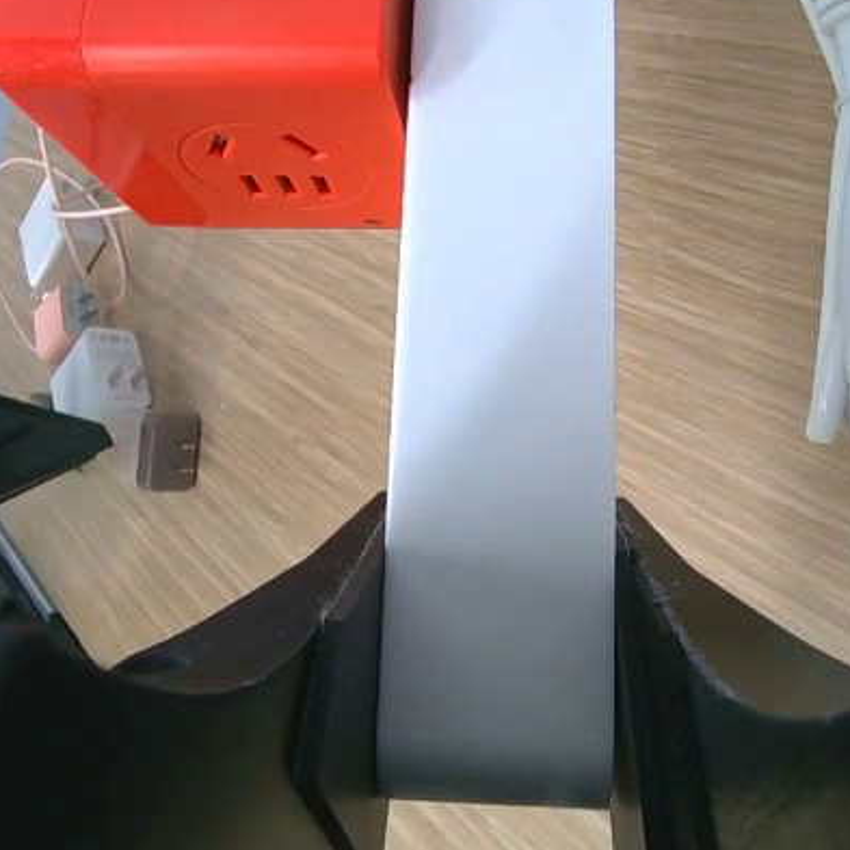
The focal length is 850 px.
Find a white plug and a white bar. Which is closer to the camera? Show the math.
White plug: pixel (50, 267), depth: about 54.2 cm
White bar: pixel (498, 660), depth: about 11.1 cm
Compare the depths: 11.1 < 54.2
Closer: white bar
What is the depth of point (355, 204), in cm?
15.6
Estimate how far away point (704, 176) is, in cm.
26.3
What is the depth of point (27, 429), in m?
0.395
